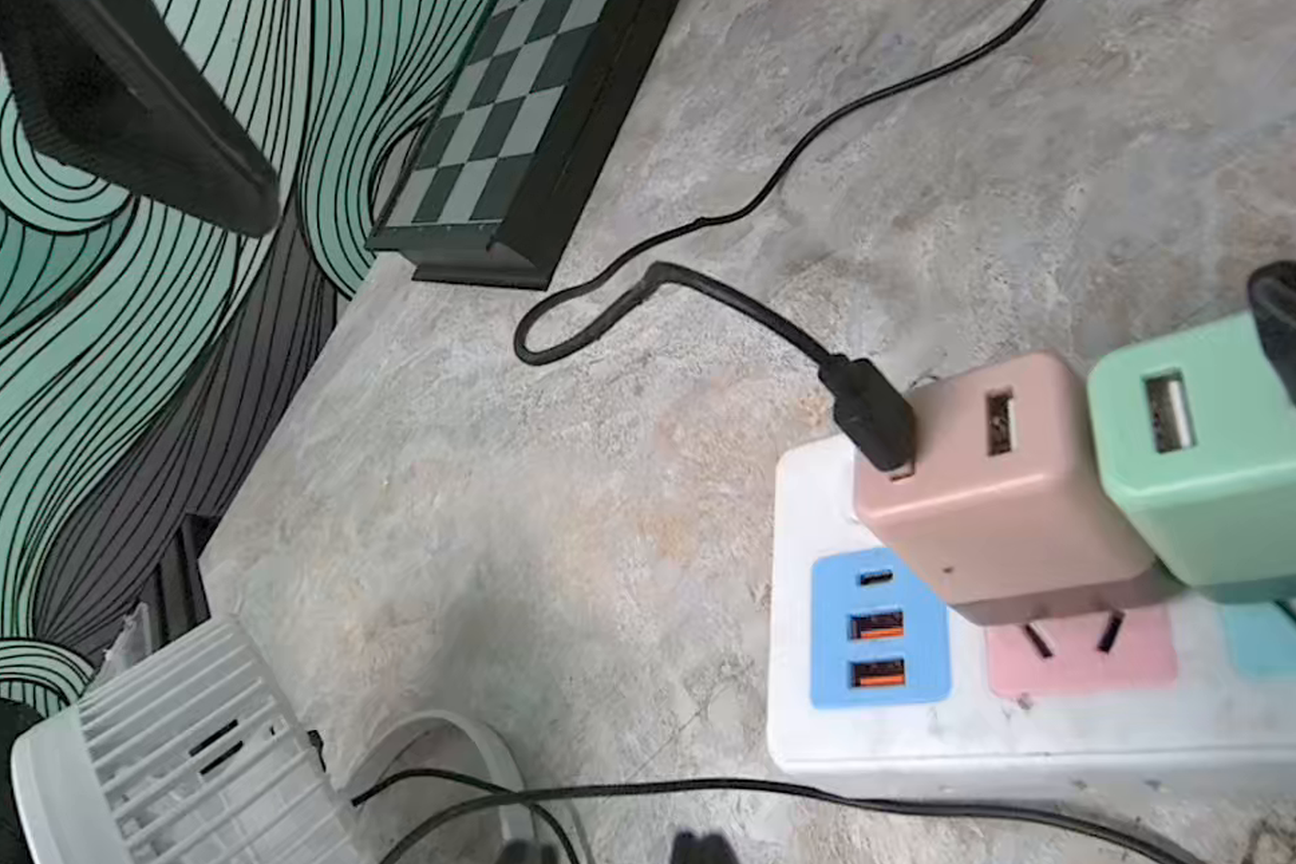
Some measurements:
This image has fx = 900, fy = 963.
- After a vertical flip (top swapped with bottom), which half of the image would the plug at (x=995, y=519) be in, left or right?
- Right.
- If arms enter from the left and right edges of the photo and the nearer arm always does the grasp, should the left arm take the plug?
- No.
